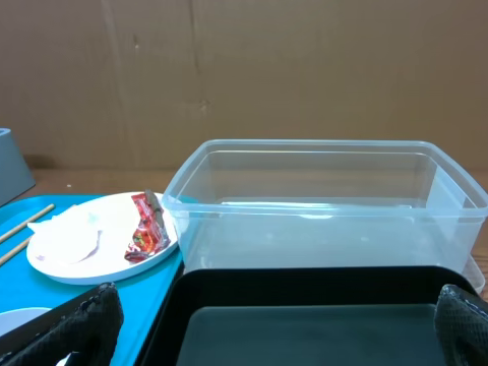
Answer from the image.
To get rid of the part of the tray at (16, 289) with a single half-width crop, which side should I cut away, right or left?
=> Left
In the camera view, which side of the crinkled red wrapper at (149, 243), left or right, faces away from the gripper?
=> Left
